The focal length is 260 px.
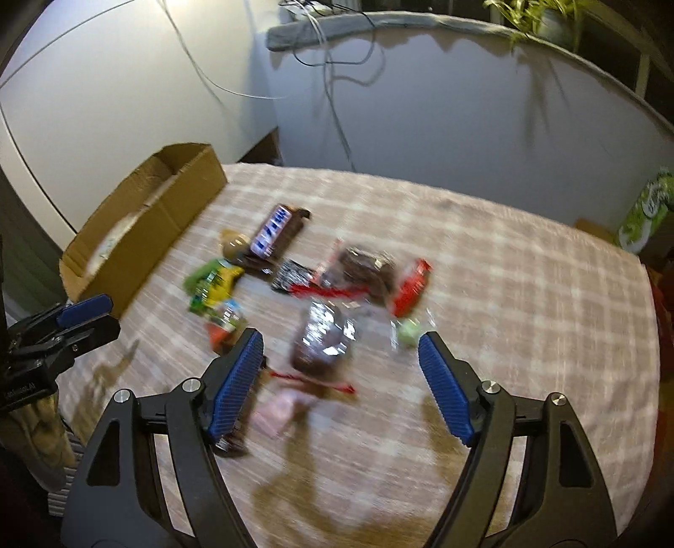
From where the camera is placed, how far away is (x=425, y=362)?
107 mm

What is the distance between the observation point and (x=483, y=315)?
17.7 cm

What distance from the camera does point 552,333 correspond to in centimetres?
15.4

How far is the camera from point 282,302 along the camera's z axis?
209 millimetres

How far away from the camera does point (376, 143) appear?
0.655 m

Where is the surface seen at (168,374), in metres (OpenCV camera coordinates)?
(-0.148, 0.093, 0.177)

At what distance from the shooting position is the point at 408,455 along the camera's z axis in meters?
0.130

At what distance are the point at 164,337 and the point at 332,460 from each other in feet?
0.601

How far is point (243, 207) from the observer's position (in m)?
0.287

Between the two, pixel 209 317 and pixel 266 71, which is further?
pixel 266 71

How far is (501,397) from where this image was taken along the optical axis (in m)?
0.064

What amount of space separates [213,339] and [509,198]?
0.756 meters

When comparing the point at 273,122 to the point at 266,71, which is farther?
the point at 273,122

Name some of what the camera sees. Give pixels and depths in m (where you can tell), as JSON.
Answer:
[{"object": "red packet", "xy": [410, 290], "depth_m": 0.184}, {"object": "green carton", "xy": [649, 207]}, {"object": "checked cloth", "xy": [505, 295], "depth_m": 0.182}, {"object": "cardboard box", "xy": [143, 227], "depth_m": 0.221}]

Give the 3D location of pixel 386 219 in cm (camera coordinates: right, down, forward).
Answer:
(4.6, -4.6, 24.5)

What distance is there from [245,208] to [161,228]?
105mm

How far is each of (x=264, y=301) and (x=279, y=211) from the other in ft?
0.286
